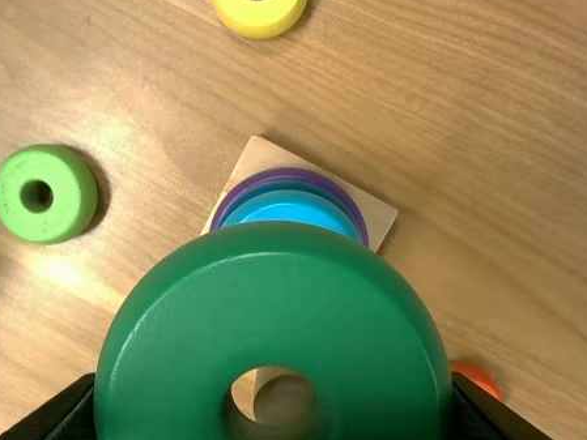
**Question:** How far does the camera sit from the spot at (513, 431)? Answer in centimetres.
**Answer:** 7.0 centimetres or so.

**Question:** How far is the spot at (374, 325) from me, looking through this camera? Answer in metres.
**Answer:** Its depth is about 0.077 metres.

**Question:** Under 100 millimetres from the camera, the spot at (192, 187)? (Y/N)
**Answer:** N.

